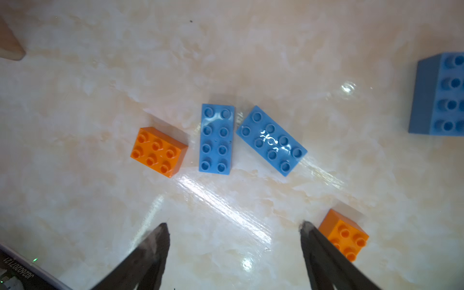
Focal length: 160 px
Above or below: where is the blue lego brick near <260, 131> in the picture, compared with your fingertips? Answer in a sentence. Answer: In the picture, the blue lego brick near <260, 131> is above the fingertips.
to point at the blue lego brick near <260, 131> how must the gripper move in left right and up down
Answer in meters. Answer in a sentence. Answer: Go 0.026 meters right and 0.028 meters up.
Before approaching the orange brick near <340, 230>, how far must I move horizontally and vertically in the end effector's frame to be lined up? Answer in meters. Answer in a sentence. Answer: It's 0.106 meters right and 0.054 meters down in the gripper's frame.
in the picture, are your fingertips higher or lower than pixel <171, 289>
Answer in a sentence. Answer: The fingertips are higher in the picture.
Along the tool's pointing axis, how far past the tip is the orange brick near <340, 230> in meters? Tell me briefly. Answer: Approx. 0.044 meters.
